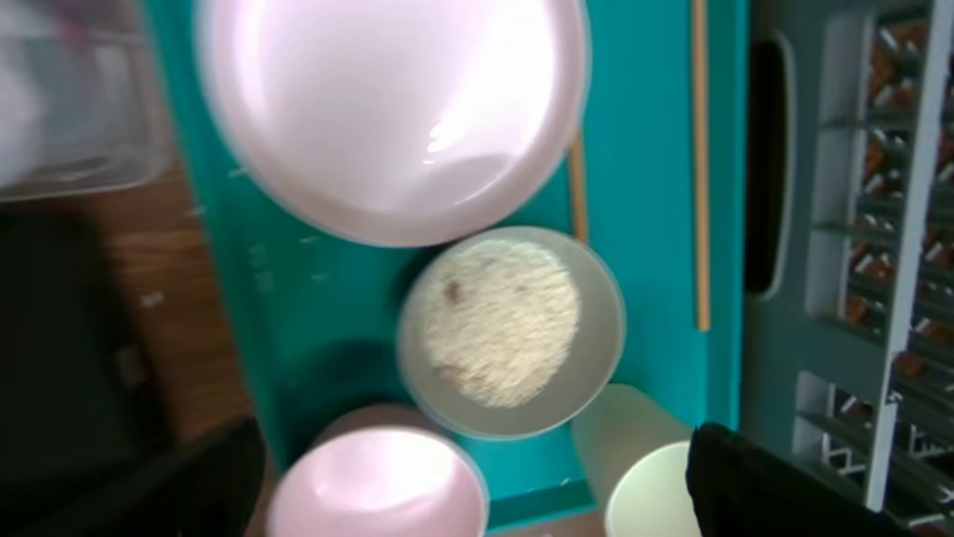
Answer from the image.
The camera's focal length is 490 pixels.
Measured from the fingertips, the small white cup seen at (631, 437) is 19.5 cm away.
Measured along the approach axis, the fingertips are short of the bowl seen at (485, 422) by 14.5 cm.
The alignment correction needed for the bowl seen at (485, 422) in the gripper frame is 0.4 cm to the right and 13.4 cm down.
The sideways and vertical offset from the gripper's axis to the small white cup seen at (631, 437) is 8.3 cm to the right and 12.5 cm down.
